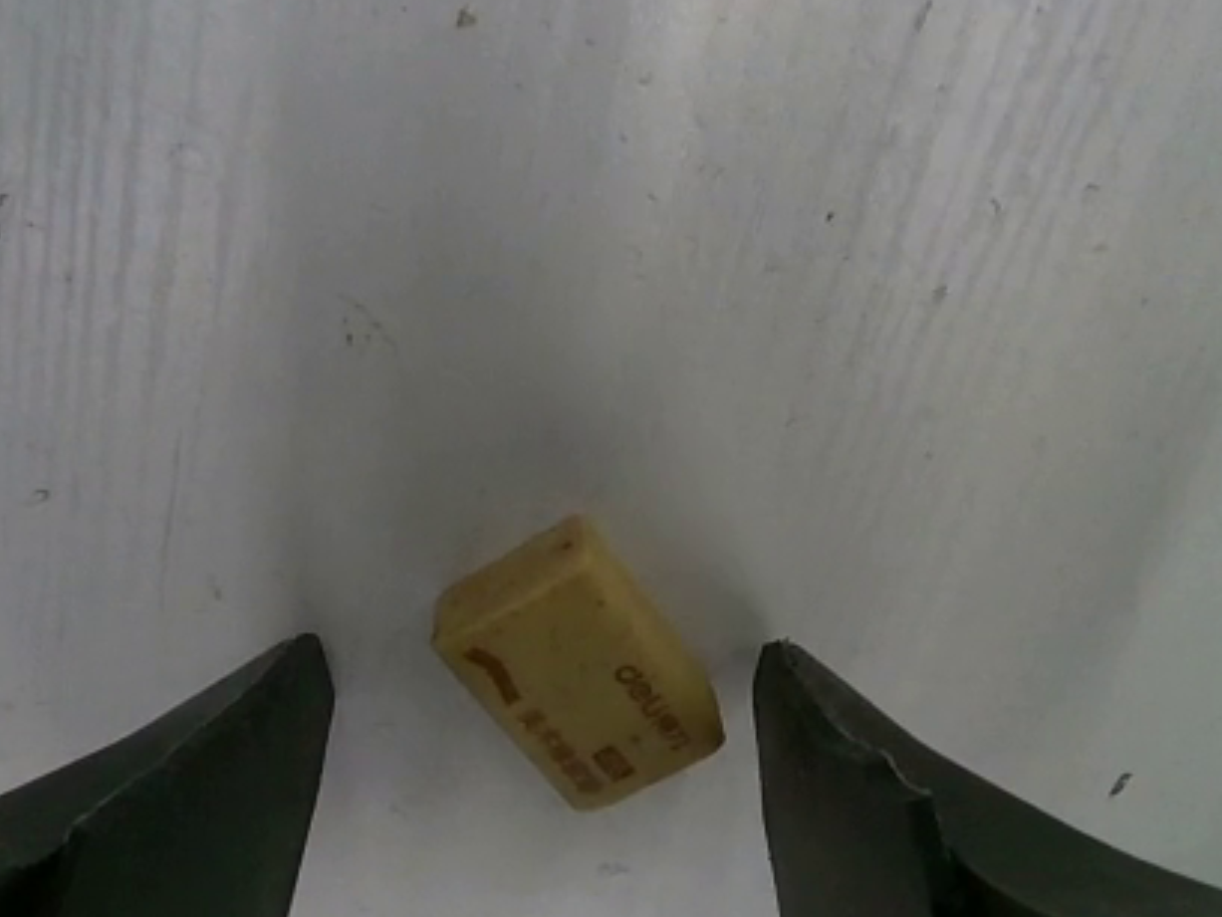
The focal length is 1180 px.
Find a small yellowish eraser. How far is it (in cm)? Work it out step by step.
Position in the image: (578, 703)
Edge pixels: (494, 562), (664, 778)
Apparent size = sqrt((664 - 494)^2 + (778 - 562)^2) = 275 px
Actual size: about 3.4 cm
Depth = focal length * actual size / apparent size = 1180 * 3.4 / 275 = 14.6 cm
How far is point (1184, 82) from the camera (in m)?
0.118
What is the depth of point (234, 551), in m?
0.141
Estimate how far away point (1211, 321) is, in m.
0.132
